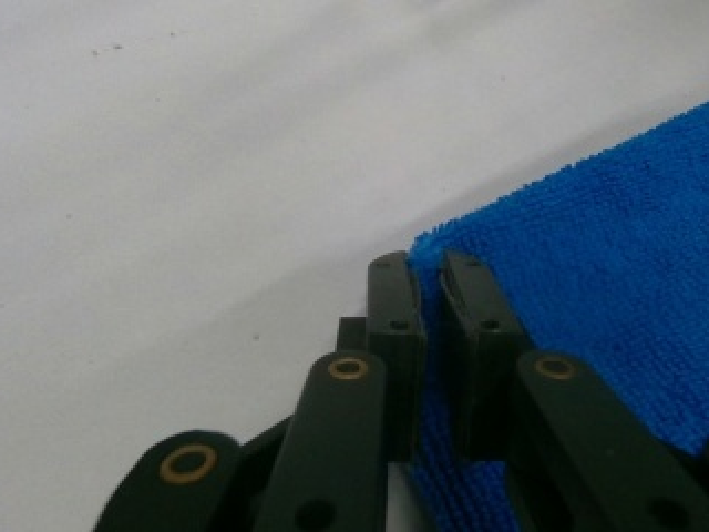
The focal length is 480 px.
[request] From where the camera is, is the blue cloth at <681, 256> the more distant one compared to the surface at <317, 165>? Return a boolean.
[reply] false
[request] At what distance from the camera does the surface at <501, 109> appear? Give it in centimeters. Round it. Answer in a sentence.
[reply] In camera coordinates, the surface at <501, 109> has a depth of 15 cm.
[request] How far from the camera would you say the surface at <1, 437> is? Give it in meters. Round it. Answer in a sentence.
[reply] The z-distance from the camera to the surface at <1, 437> is 0.10 m.
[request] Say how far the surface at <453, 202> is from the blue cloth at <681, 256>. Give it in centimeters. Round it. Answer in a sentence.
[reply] The distance separating the surface at <453, 202> and the blue cloth at <681, 256> is roughly 6 cm.
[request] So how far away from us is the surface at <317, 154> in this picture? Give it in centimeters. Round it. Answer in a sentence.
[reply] The surface at <317, 154> is at a depth of 13 cm.
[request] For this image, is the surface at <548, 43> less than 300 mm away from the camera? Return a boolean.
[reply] true
